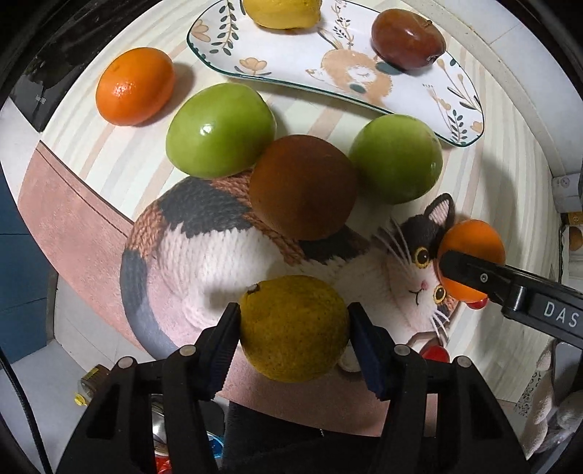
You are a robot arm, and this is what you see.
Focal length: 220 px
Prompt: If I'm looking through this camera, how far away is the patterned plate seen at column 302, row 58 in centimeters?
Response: 13.1 centimetres

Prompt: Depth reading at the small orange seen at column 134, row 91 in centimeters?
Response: 8.7 centimetres

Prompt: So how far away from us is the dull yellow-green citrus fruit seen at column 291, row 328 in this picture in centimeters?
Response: 8.8 centimetres

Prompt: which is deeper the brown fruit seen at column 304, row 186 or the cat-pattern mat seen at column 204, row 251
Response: the cat-pattern mat

